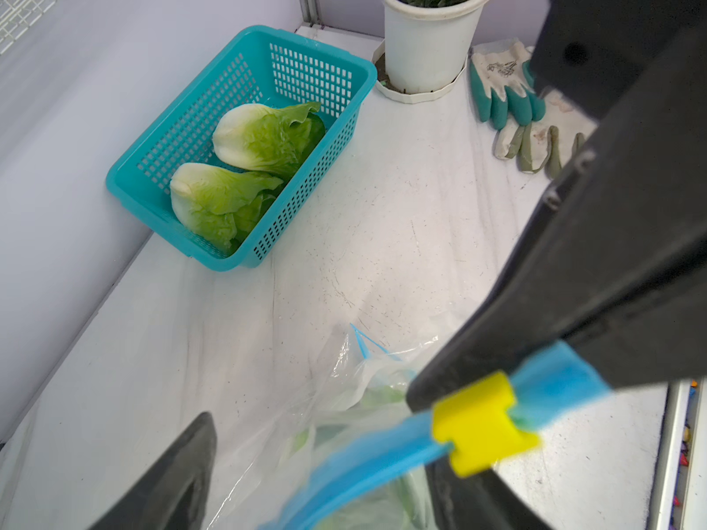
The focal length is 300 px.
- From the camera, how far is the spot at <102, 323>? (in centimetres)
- 42.8 centimetres.
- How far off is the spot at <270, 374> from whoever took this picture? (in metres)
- 0.390 metres.
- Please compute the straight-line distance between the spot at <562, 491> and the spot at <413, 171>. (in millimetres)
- 409 millimetres.
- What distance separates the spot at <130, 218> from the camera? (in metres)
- 0.453 metres.
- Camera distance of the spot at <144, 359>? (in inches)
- 16.0 inches.
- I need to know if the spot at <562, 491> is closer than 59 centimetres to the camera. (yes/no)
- Yes.
